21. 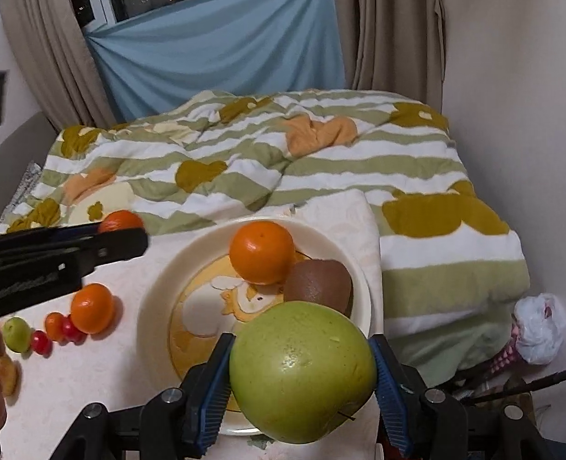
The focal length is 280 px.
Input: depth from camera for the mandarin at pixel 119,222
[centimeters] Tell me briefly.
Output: Maybe 16.0 cm.
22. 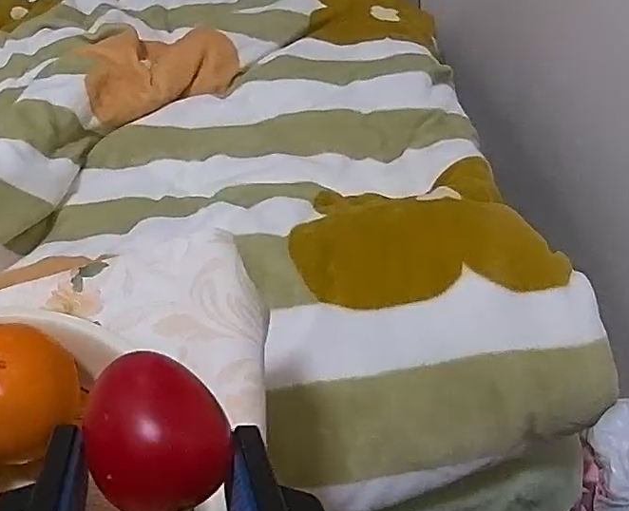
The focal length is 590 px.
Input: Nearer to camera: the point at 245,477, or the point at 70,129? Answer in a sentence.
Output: The point at 245,477 is nearer.
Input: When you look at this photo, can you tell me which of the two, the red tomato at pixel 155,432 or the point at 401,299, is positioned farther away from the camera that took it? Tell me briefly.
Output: Probably the point at 401,299.
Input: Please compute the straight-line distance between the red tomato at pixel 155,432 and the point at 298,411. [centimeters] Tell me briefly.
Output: Approximately 30.8 cm.
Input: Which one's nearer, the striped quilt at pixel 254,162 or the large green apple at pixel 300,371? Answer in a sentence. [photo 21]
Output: The large green apple is nearer.
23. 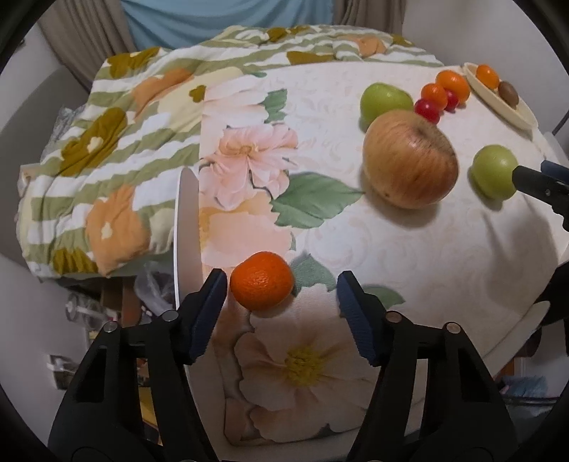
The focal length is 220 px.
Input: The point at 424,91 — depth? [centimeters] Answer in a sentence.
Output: The point at 424,91 sits about 19.4 cm away.
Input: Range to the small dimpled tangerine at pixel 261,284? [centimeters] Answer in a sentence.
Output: The depth is 10.9 cm.
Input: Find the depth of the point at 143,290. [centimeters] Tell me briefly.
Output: 50.6 cm, roughly.
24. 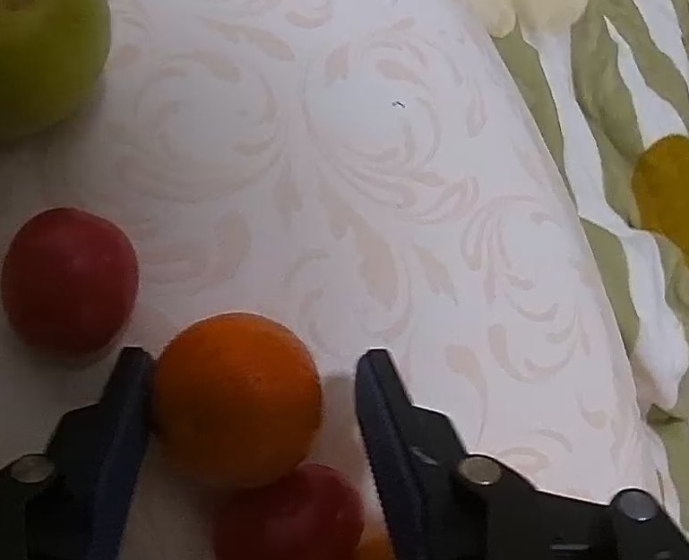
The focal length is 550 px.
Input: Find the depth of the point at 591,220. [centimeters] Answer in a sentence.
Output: I'd say 44.7 cm.
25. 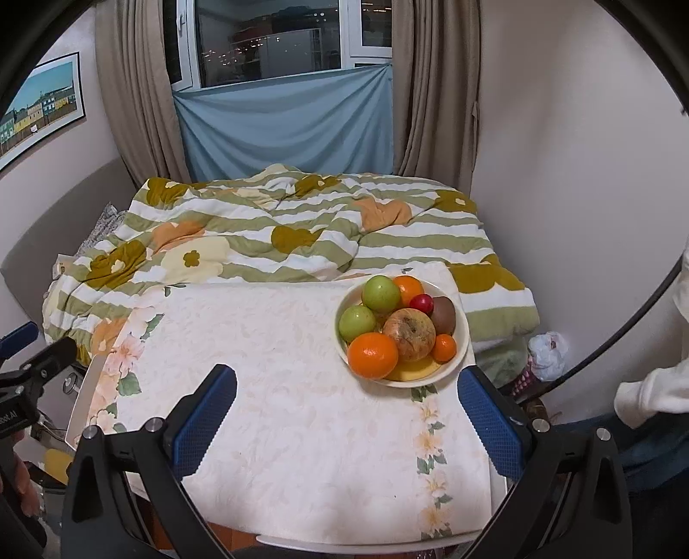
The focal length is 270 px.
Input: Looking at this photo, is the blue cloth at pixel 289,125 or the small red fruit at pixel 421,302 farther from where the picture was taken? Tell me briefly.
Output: The blue cloth.
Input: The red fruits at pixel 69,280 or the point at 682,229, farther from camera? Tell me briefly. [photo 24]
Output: The point at 682,229, by depth.
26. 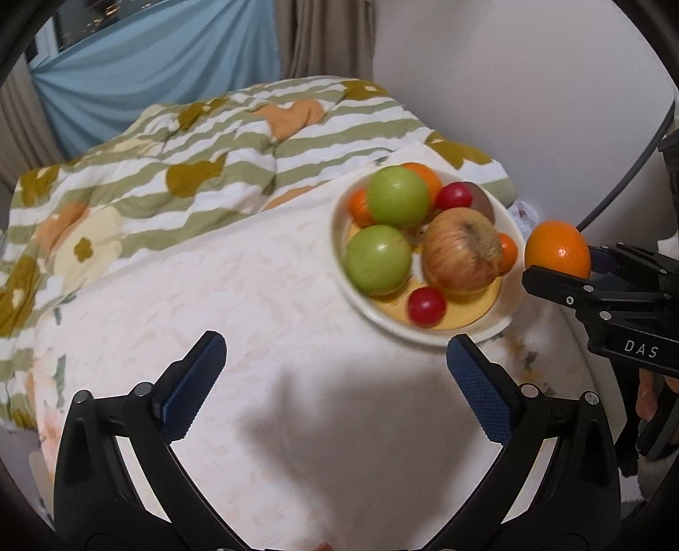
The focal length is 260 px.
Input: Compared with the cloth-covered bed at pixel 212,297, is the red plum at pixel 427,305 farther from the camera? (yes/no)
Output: no
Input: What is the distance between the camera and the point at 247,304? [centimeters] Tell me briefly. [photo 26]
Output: Approximately 21.6 cm.
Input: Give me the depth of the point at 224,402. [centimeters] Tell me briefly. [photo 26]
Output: Maybe 16.9 cm.
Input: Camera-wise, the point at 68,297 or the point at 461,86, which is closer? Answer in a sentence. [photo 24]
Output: That would be the point at 68,297.
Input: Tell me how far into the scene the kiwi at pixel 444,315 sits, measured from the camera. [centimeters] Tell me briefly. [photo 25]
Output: 36.3 cm, roughly.
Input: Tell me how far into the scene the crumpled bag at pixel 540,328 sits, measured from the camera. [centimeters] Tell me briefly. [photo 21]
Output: 37.7 cm.
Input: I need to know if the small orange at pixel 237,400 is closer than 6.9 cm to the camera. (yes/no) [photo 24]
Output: no
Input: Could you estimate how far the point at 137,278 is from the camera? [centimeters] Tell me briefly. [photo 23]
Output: About 51.8 cm.
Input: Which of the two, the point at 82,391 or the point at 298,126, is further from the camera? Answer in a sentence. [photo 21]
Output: The more distant is the point at 298,126.
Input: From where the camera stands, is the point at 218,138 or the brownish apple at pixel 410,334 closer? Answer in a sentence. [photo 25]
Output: I'd say the brownish apple at pixel 410,334.
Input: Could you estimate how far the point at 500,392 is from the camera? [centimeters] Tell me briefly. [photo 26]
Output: Around 6.4 cm.
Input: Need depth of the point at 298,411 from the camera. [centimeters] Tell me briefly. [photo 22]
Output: Approximately 39.6 cm.
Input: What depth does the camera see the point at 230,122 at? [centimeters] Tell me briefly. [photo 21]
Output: Maybe 102.2 cm.
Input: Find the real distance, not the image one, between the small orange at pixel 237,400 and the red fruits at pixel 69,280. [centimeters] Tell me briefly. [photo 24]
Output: Around 4.1 cm.
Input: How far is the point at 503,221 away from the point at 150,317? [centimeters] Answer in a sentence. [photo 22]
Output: I get 30.0 cm.
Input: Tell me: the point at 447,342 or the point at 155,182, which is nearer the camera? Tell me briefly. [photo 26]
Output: The point at 447,342, it seems.
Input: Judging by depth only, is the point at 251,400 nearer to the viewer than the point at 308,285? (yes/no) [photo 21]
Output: yes
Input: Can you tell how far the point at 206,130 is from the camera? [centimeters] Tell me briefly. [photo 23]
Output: 20.9 cm.
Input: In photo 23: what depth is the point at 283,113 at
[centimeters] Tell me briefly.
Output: About 21.4 cm.
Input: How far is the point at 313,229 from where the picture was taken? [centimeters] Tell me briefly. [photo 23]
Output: 15.2 cm, roughly.
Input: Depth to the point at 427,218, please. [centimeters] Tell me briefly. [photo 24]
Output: Approximately 16.8 cm.
